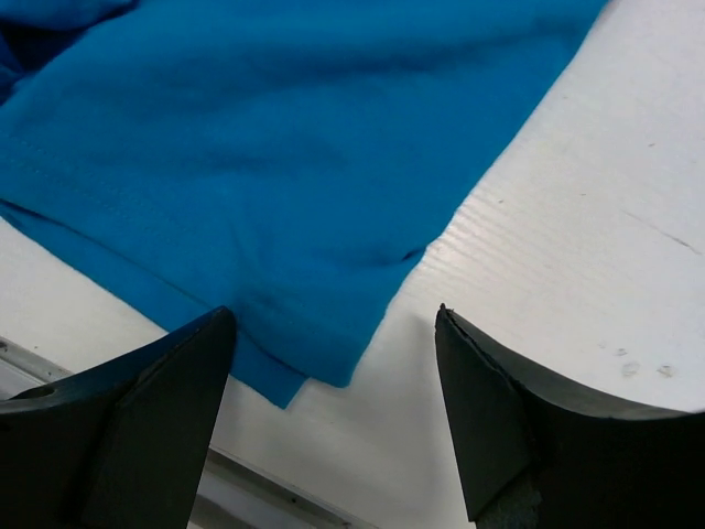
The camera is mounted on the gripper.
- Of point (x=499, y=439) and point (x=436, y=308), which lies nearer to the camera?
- point (x=499, y=439)
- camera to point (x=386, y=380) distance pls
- roughly 16 cm
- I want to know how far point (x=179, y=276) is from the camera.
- roughly 15 cm
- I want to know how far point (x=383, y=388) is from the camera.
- roughly 16 cm
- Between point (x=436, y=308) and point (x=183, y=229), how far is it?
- roughly 10 cm
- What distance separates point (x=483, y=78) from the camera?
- roughly 16 cm
